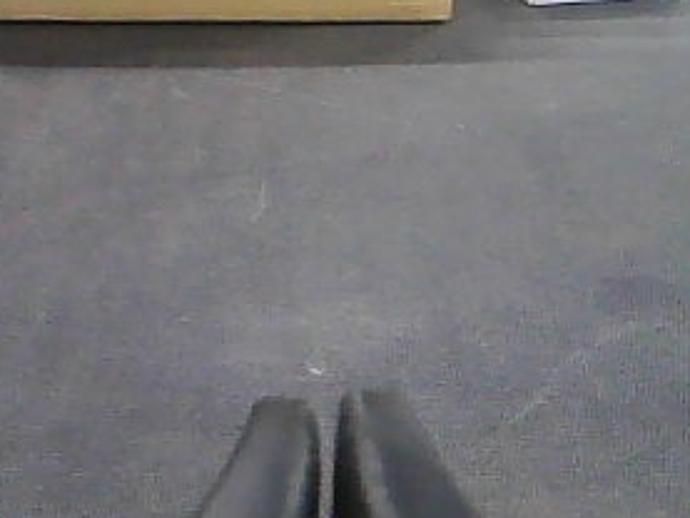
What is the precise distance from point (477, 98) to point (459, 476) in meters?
0.423

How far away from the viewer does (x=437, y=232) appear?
612 mm

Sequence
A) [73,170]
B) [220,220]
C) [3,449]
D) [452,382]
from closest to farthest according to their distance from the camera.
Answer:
1. [3,449]
2. [452,382]
3. [220,220]
4. [73,170]

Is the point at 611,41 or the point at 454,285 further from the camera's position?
the point at 611,41

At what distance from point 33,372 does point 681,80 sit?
52.6 centimetres

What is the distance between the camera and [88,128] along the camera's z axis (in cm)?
75.8

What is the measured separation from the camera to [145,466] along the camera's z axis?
0.433 m

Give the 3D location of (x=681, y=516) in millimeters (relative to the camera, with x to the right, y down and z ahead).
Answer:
(108, 83, 408)

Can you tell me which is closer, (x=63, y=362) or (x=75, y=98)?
(x=63, y=362)

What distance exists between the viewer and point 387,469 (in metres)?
0.102

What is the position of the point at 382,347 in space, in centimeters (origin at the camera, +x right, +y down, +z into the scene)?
(1.5, 3.6, 50.9)

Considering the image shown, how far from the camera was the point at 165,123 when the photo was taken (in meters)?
0.762

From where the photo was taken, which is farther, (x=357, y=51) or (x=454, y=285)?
(x=357, y=51)

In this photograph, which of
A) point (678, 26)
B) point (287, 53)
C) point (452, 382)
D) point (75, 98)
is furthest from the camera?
point (678, 26)

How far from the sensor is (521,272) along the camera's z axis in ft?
1.870

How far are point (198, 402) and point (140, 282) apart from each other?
0.108 meters

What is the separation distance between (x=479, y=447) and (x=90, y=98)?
0.459 m

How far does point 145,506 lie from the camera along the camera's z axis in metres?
0.414

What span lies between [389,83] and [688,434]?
439mm

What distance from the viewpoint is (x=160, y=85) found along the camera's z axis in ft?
2.736

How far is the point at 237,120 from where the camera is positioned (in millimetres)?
767

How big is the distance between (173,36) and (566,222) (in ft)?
1.440

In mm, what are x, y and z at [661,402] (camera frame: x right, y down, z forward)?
(118, 53, 470)
